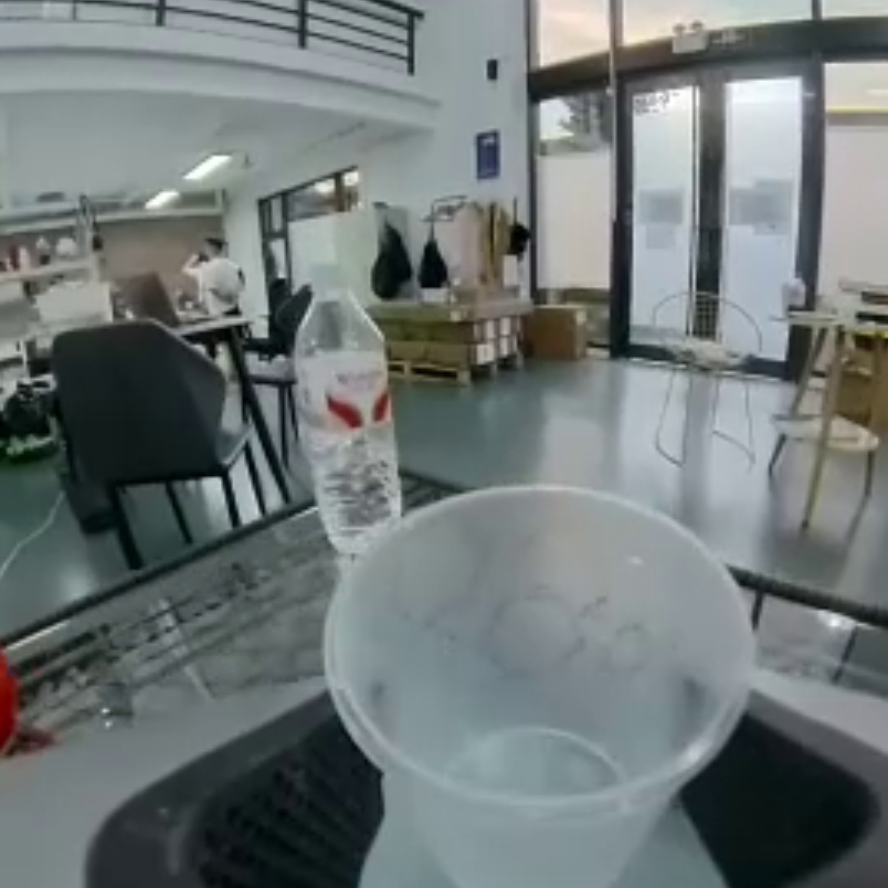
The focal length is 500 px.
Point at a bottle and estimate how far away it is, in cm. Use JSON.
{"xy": [346, 386], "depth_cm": 34.2}
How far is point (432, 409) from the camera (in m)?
3.131
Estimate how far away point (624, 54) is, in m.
3.534
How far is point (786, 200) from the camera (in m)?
3.243
